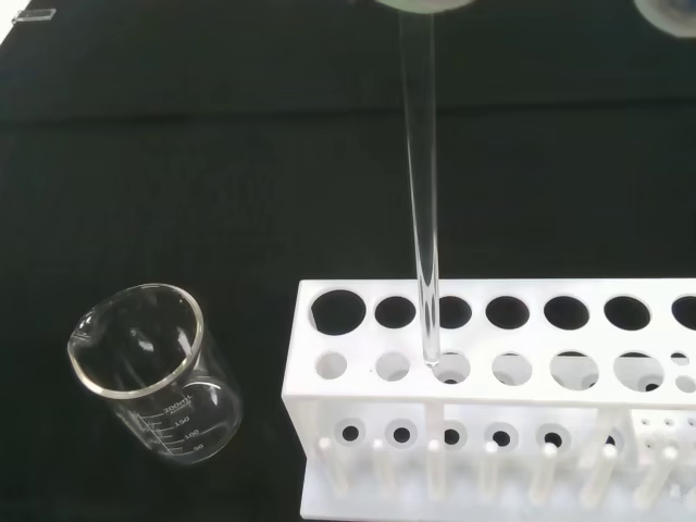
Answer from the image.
> What distance separates pixel 335,17 from pixel 247,222?
a: 16 centimeters b: 49 centimeters c: 28 centimeters
c
> Compute the depth of pixel 594,85 in camera coordinates.
a: 57 centimeters b: 124 centimeters
a
> Verify: pixel 278,125 has smaller depth from the camera than pixel 270,255.
a: Yes b: No
b
> Who's farther from the camera here, pixel 474,360 or pixel 335,17?
a: pixel 335,17 b: pixel 474,360
a
> Can you see whether pixel 247,222 or pixel 78,417 is farther from the camera?
a: pixel 78,417 b: pixel 247,222
b
